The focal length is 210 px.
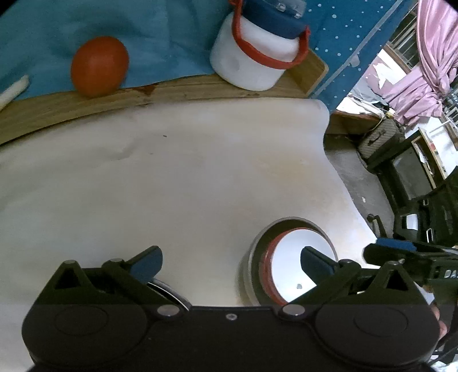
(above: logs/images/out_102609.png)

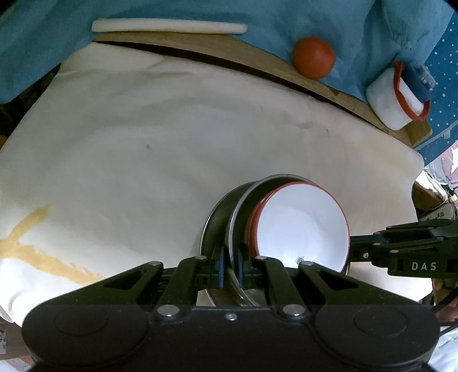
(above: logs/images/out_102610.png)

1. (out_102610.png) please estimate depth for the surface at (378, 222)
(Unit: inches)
12.4 inches
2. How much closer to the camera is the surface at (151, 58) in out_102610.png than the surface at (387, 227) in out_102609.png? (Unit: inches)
54.6 inches
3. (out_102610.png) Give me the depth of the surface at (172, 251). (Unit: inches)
7.7 inches
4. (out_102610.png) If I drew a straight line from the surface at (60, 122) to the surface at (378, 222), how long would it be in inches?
19.9 inches
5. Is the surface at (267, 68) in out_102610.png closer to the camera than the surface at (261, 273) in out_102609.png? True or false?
false
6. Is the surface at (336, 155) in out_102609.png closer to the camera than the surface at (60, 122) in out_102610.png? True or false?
false
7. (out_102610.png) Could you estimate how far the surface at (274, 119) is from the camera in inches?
12.4 inches
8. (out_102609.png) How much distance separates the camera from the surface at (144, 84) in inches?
8.5 inches
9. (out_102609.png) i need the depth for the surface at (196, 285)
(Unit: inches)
8.3 inches
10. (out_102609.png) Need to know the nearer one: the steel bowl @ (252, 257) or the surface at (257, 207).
the steel bowl @ (252, 257)
